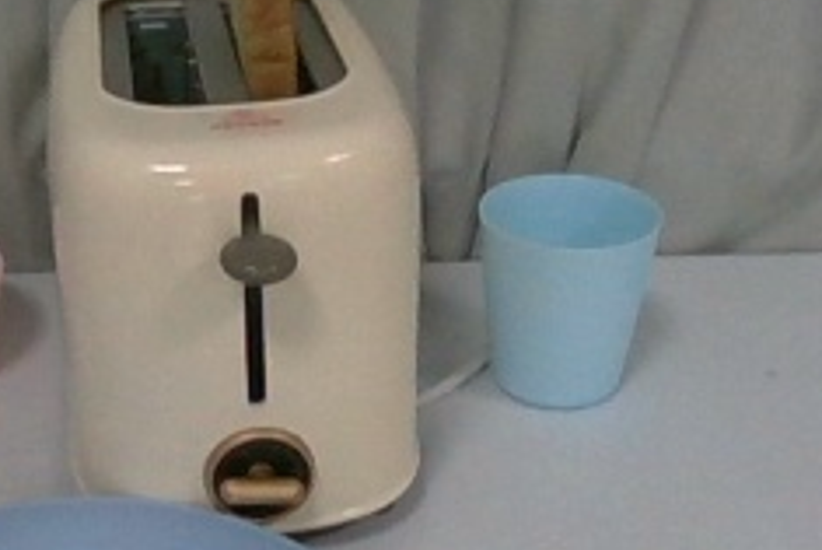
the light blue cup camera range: 22.4 inches
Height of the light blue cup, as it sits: 3.2 inches
